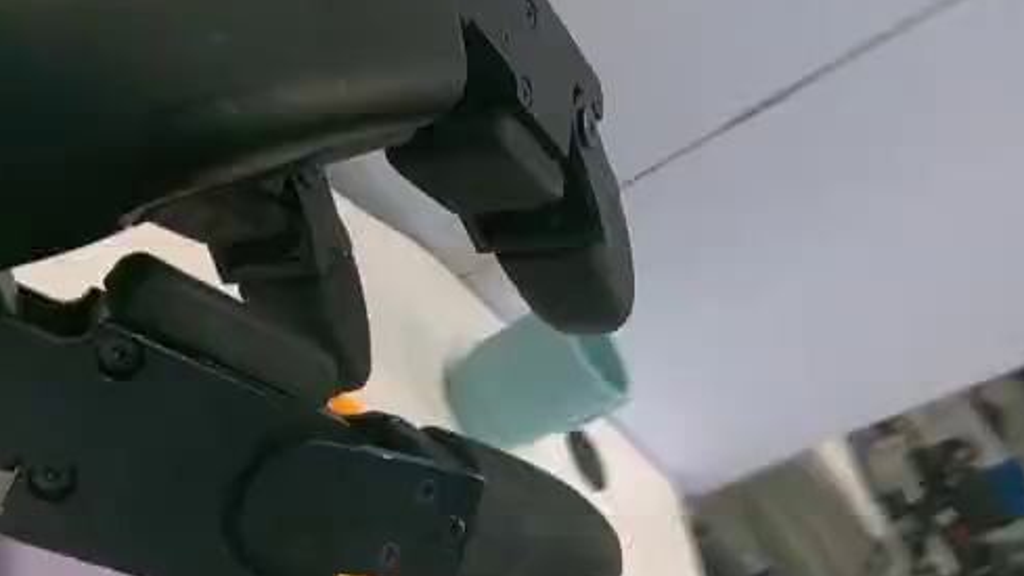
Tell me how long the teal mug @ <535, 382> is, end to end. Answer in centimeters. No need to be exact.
roughly 12 centimeters
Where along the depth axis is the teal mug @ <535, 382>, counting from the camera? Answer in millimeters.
roughly 547 millimeters
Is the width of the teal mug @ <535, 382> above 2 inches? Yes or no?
yes
